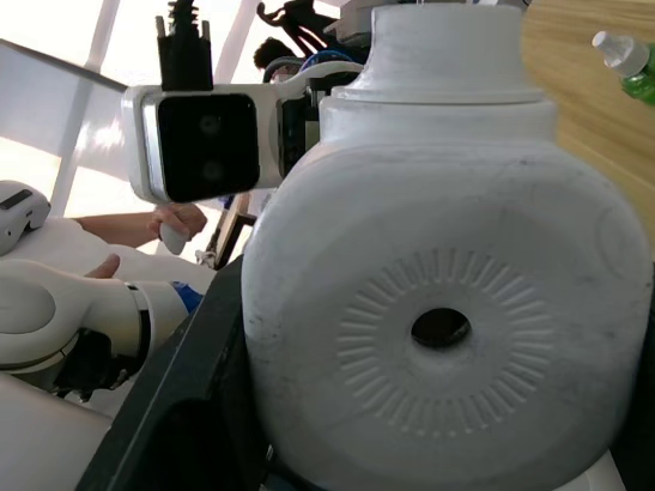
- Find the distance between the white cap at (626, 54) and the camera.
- approx. 33.1 centimetres
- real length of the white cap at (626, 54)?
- approx. 4.2 centimetres
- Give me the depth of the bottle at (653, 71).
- approx. 34.2 centimetres
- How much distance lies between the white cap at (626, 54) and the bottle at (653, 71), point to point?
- approx. 2.9 centimetres
